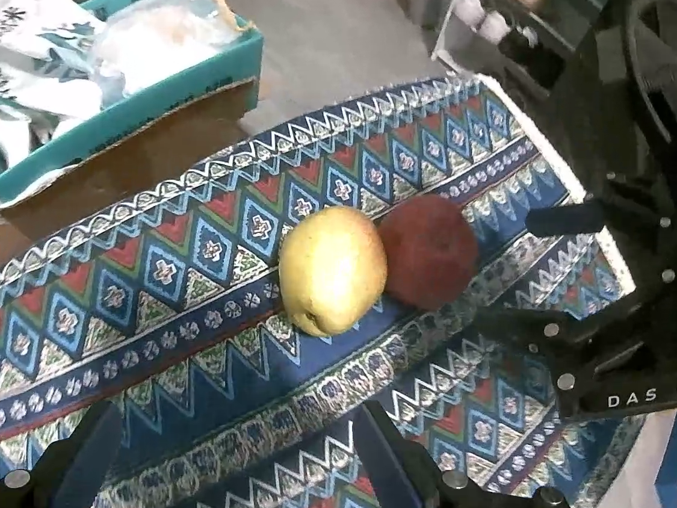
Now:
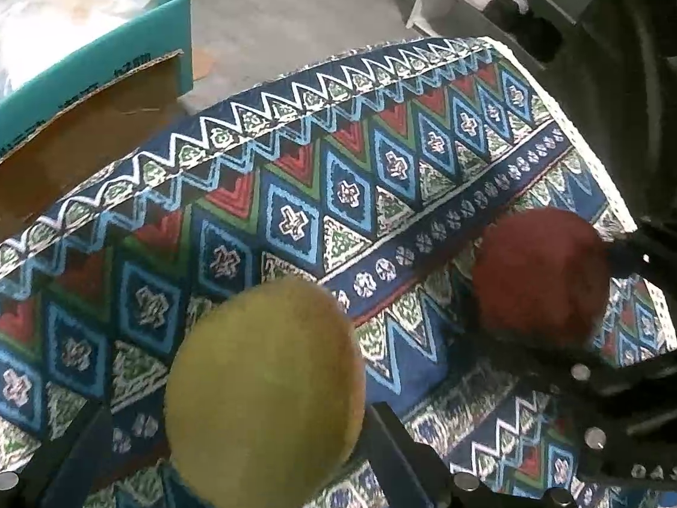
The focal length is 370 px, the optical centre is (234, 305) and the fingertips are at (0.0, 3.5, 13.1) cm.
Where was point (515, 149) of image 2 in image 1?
[493, 155]
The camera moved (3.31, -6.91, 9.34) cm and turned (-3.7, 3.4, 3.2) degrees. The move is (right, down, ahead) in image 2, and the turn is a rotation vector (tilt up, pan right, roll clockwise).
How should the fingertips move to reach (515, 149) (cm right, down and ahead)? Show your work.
Same point in image 1: (493, 155)
Lens distortion: too large to triangulate
Depth by eye ≈ 17.9 cm
Right of the camera ≈ 18.9 cm
Down from the camera ≈ -10.5 cm
Offset = (right, down, depth) - fingertips = (18.9, -10.5, 17.9) - (0.0, 3.5, 13.1) = (18.9, -14.0, 4.8) cm
Would closing now pinch that exact spot? no
